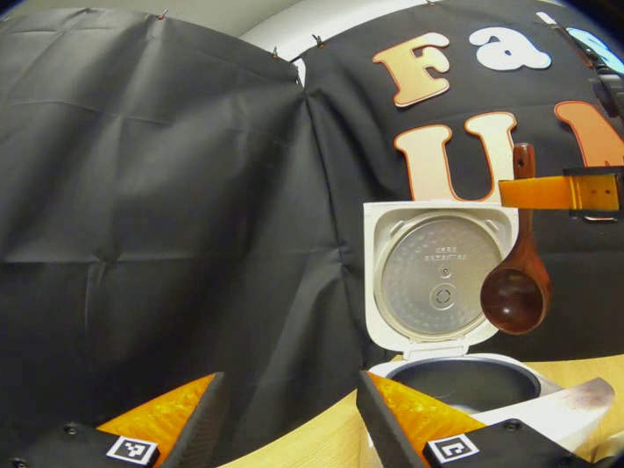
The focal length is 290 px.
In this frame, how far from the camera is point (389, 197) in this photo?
2.742 ft

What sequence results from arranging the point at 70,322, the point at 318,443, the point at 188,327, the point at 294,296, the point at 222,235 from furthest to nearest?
the point at 294,296, the point at 222,235, the point at 188,327, the point at 70,322, the point at 318,443

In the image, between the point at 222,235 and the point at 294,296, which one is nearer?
the point at 222,235

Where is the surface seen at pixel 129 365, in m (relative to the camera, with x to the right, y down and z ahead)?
(-0.381, 0.309, 0.436)

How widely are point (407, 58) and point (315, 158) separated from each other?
537 mm

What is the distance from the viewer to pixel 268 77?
96.9 cm

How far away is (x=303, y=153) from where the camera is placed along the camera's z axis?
37.06 inches

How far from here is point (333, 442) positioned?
31.6 cm

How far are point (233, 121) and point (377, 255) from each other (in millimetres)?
656

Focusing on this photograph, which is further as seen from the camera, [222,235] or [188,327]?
[222,235]

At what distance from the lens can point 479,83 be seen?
554mm

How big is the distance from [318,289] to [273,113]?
69.8 centimetres

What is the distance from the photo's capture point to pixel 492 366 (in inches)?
12.48

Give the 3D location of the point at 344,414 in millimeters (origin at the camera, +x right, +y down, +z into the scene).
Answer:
(67, 357, 395)

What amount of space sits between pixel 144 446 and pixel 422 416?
0.107 meters

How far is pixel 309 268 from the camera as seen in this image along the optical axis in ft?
2.716

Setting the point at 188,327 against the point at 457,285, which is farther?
the point at 188,327

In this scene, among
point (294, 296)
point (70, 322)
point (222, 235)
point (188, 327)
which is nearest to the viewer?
point (70, 322)

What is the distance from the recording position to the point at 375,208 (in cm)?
38.8

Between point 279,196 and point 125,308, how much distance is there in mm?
547

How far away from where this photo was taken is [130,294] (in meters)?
0.476

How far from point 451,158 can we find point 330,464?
0.770 meters

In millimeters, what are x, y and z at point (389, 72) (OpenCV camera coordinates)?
(275, -625, 782)
